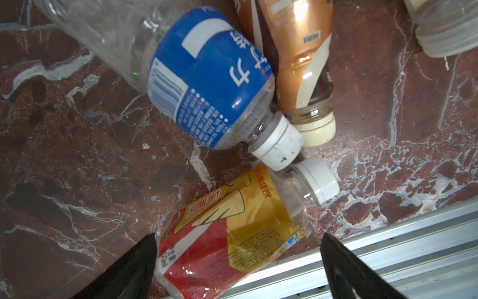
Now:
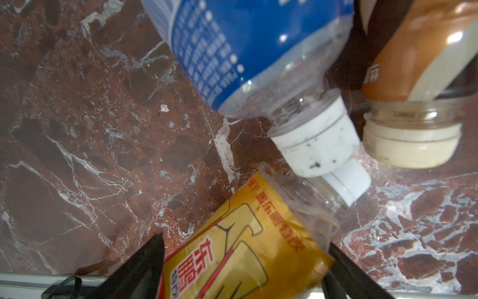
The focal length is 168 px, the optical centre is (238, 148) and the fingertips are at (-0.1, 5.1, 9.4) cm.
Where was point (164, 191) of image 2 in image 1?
[158, 213]
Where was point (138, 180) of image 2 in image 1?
[133, 210]
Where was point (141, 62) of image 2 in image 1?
[121, 116]
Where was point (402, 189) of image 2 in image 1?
[328, 161]
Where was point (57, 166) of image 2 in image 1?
[55, 219]
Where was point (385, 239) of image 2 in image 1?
[329, 200]
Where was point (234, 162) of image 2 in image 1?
[209, 173]
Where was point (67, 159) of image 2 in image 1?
[64, 210]
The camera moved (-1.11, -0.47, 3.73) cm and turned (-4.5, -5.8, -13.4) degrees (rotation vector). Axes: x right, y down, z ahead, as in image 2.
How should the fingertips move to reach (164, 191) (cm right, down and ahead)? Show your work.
Same point in image 1: (158, 213)
Lens distortion: small, but non-square pixels can throw off triangulation
Estimated depth ≈ 13.6 cm
Right of the camera ≈ -5.9 cm
Down from the camera ≈ 3.2 cm
From the fingertips = (right, down, depth) - fingertips = (-5.9, 3.2, 13.6) - (-0.1, 5.1, 9.4) = (-5.8, -1.9, 4.2) cm
Between the fingers? no
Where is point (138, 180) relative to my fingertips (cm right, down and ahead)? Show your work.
Same point in image 1: (133, 210)
Lens distortion: small, but non-square pixels can throw off triangulation
Estimated depth ≈ 13.8 cm
Right of the camera ≈ -8.2 cm
Down from the camera ≈ 2.4 cm
From the fingertips = (right, down, depth) - fingertips = (-8.2, 2.4, 13.8) - (-0.1, 5.1, 9.4) = (-8.1, -2.7, 4.4) cm
Between the fingers? no
